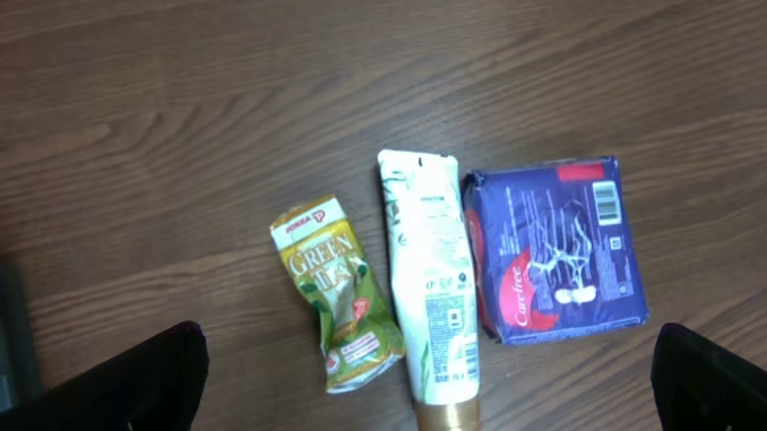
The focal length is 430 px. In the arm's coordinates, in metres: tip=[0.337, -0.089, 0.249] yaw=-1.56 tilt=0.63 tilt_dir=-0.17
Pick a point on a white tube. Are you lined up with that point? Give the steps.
White tube: pixel (419, 175)
Going straight down, the gripper lands at: (381, 290)
Gap right in the picture ≈ 0.027 m
Gap up in the picture ≈ 0.087 m
Picture right, in the arm's axes = (cos(yaw), sin(yaw)) = (cos(-1.56), sin(-1.56)) = (0.011, -1.000)
Picture up, in the arm's axes = (-sin(yaw), cos(yaw)) = (1.000, 0.011)
Move = gap right × picture right + gap up × picture up = 0.027 × (0.011, -1.000) + 0.087 × (1.000, 0.011) = (0.087, -0.026) m
Target = tip + move = (0.337, -0.089) + (0.087, -0.026) = (0.424, -0.115) m
Distance to move = √(0.087² + (-0.026)²) = 0.091 m
Lined up (within 0.02 m)? 0.091 ≥ 0.02, so no
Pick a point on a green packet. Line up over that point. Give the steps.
Green packet: pixel (323, 258)
Going straight down, the gripper lands at: (381, 290)
Gap right in the picture ≈ -0.042 m
Gap up in the picture ≈ 0.022 m
Picture right, in the arm's axes = (cos(yaw), sin(yaw)) = (cos(-1.56), sin(-1.56)) = (0.011, -1.000)
Picture up, in the arm's axes = (-sin(yaw), cos(yaw)) = (1.000, 0.011)
Move = gap right × picture right + gap up × picture up = -0.042 × (0.011, -1.000) + 0.022 × (1.000, 0.011) = (0.022, 0.042) m
Target = tip + move = (0.337, -0.089) + (0.022, 0.042) = (0.359, -0.047) m
Distance to move = √(0.022² + 0.042²) = 0.047 m
Lined up to begin with (within 0.02 m)? 0.047 ≥ 0.02, so no
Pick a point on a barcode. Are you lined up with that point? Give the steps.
Barcode: pixel (604, 189)
Going straight down, the gripper lands at: (381, 290)
Gap right in the picture ≈ 0.164 m
Gap up in the picture ≈ 0.075 m
Picture right, in the arm's axes = (cos(yaw), sin(yaw)) = (cos(-1.56), sin(-1.56)) = (0.011, -1.000)
Picture up, in the arm's axes = (-sin(yaw), cos(yaw)) = (1.000, 0.011)
Move = gap right × picture right + gap up × picture up = 0.164 × (0.011, -1.000) + 0.075 × (1.000, 0.011) = (0.077, -0.163) m
Target = tip + move = (0.337, -0.089) + (0.077, -0.163) = (0.414, -0.252) m
Distance to move = √(0.077² + (-0.163)²) = 0.180 m
Lined up (within 0.02 m)? 0.180 ≥ 0.02, so no
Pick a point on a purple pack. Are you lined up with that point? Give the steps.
Purple pack: pixel (560, 291)
Going straight down, the gripper lands at: (381, 290)
Gap right in the picture ≈ 0.127 m
Gap up in the picture ≈ 0.000 m
Picture right, in the arm's axes = (cos(yaw), sin(yaw)) = (cos(-1.56), sin(-1.56)) = (0.011, -1.000)
Picture up, in the arm's axes = (-sin(yaw), cos(yaw)) = (1.000, 0.011)
Move = gap right × picture right + gap up × picture up = 0.127 × (0.011, -1.000) + 0.000 × (1.000, 0.011) = (0.001, -0.127) m
Target = tip + move = (0.337, -0.089) + (0.001, -0.127) = (0.338, -0.216) m
Distance to move = √(0.001² + (-0.127)²) = 0.127 m
Lined up (within 0.02 m)? 0.127 ≥ 0.02, so no
